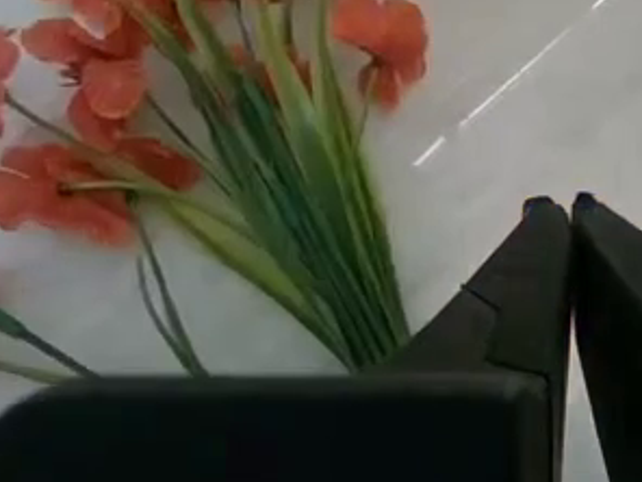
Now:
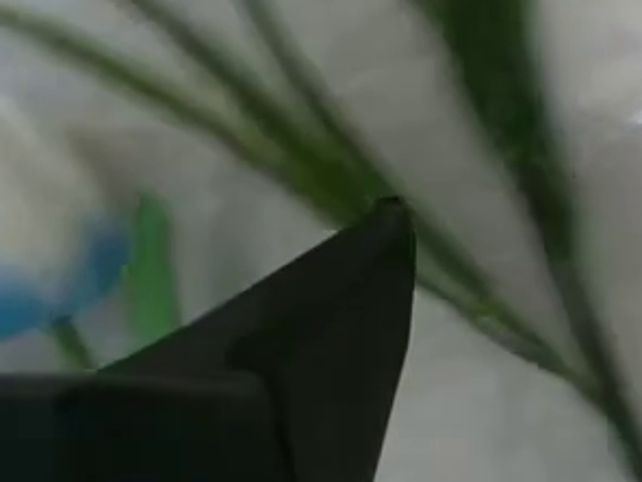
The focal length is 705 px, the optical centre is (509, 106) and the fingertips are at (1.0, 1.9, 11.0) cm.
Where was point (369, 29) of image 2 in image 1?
[278, 360]
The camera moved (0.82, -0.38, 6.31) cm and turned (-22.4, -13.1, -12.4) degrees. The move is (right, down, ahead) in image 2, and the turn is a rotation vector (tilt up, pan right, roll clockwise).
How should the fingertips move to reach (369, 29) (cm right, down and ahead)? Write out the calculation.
Match in image 1: (278, 360)
Lens distortion: small
Without the rotation = (278, 360) rotated by (22.4, 13.1, 12.4) degrees = (439, 37)
Disparity in x = 439 − 369 = 70 px
Pixels from centre = 439 − 509 = -70 px
Depth = (focal length × move right − pixels from centre × move ahead) / disparity = (705 × 0.82 − (-70) × 6.31) / 70 = (578.1 − (-441.7)) / 70 = 1019.8 / 70 = 14.6 cm
Right of the camera = (x − centre x) × depth / focal length = (369 − 509) × 14.6 / 705 = -2.9 cm
Down from the camera = (y − centre y) × depth / focal length = (29 − 106) × 14.6 / 705 = -1.6 cm
From the fingertips = (right, down, depth) − fingertips = (-2.9, -1.6, 14.6) − (1.0, 1.9, 11.0) = (-3.9, -3.5, 3.6) cm
Is that point where the fingertips would close? no
